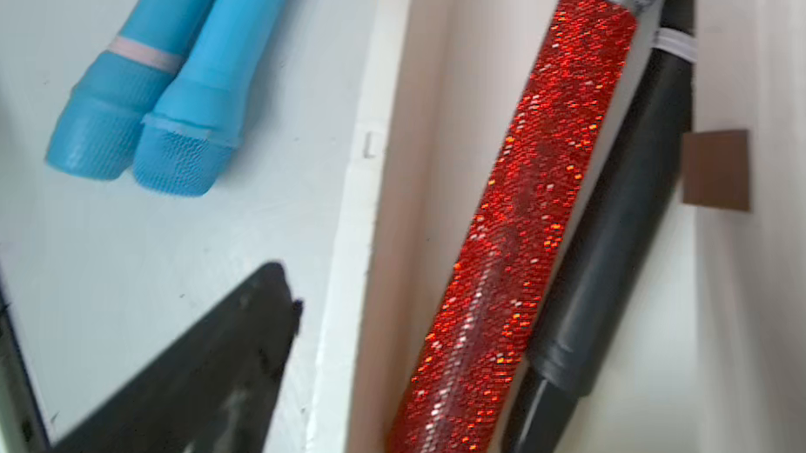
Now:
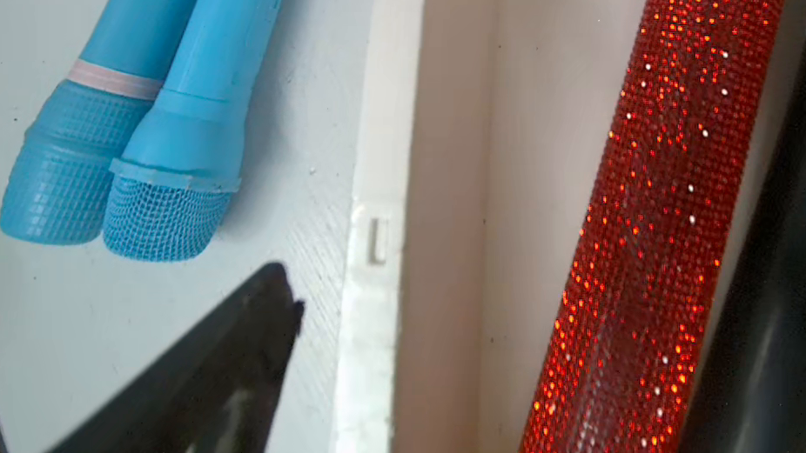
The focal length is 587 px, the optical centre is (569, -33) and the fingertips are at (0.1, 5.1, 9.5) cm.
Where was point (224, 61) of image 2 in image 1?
[237, 45]
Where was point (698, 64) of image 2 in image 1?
[578, 66]
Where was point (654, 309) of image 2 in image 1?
[531, 232]
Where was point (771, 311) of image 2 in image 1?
[614, 222]
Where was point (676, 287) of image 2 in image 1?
[547, 216]
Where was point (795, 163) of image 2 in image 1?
[638, 134]
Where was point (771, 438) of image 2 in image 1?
[606, 295]
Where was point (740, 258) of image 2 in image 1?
[593, 189]
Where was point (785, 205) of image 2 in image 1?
[629, 159]
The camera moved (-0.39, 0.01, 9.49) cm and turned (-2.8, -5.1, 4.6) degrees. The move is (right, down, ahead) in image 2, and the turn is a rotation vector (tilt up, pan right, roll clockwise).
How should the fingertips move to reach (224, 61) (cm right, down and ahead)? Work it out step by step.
In image 1: (237, 45)
Lens distortion: small
With the camera's turn undone = (237, 45) rotated by (2.8, 5.1, -4.6) degrees = (310, 36)
Parallax in x = 310 - 224 = 86 px
Pixels from centre = 310 - 569 = -259 px
Depth = (focal length × move right - pixels from centre × move ahead) / parallax = (587 × (-0.39) - (-259) × 9.49) / 86 = (-228.93 - (-2457.91)) / 86 = 2228.98 / 86 = 25.9 cm
Right of the camera ≈ -15.3 cm
Down from the camera ≈ 3.9 cm
Offset = (right, down, depth) - fingertips = (-15.3, 3.9, 25.9) - (0.1, 5.1, 9.5) = (-15.4, -1.2, 16.4) cm
Between the fingers? no
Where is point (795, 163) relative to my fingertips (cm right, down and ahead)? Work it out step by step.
In image 1: (638, 134)
Lens distortion: small
With the camera's turn undone = (638, 134) rotated by (2.8, 5.1, -4.6) degrees = (703, 98)
Parallax in x = 703 - 795 = -92 px
Pixels from centre = 703 - 569 = 134 px
Depth = (focal length × move right - pixels from centre × move ahead) / parallax = (587 × (-0.39) - 134 × 9.49) / (-92) = (-228.93 - 1271.66) / (-92) = -1500.59 / (-92) = 16.3 cm
Right of the camera ≈ 6.3 cm
Down from the camera ≈ 5.1 cm
Offset = (right, down, depth) - fingertips = (6.3, 5.1, 16.3) - (0.1, 5.1, 9.5) = (6.2, 0.0, 6.8) cm
Between the fingers? no
